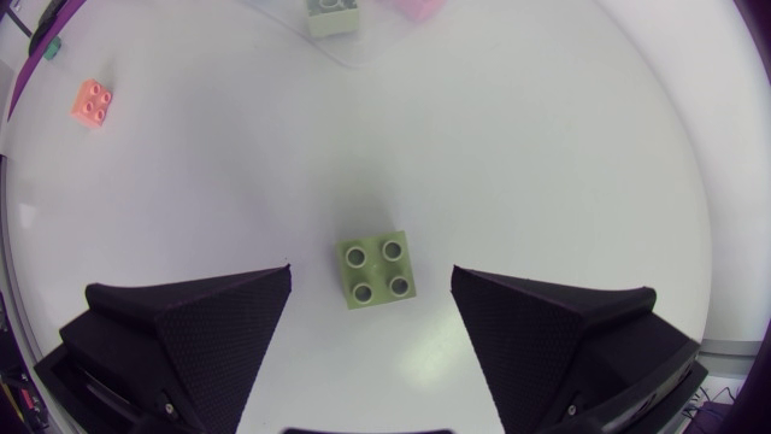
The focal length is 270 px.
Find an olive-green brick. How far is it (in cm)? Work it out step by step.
Pixel: (376, 271)
Endpoints: (341, 276), (410, 263)
Size in the image = √((410 − 341)² + (276 − 263)²) = 70 px
Physical size ≈ 3.1 cm
Depth = focal length × physical size / size in the image = 270 × 3.1 / 70 = 12.0 cm
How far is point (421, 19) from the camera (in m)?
0.17
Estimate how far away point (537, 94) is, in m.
0.17
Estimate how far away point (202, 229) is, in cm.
13.1
